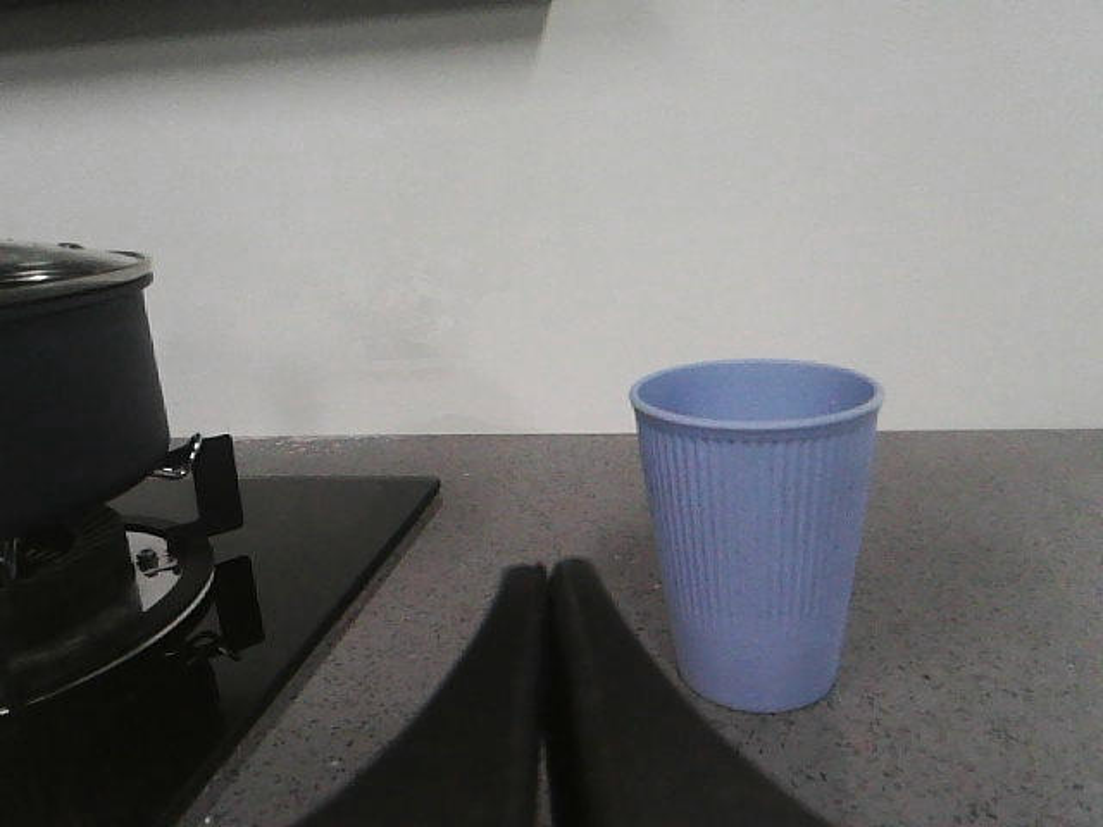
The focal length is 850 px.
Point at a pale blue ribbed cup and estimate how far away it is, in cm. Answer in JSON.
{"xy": [755, 447], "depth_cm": 24.6}
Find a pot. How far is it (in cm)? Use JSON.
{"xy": [81, 412], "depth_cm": 31.8}
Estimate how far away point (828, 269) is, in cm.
52.7
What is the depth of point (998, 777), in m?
0.25
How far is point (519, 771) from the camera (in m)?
0.07
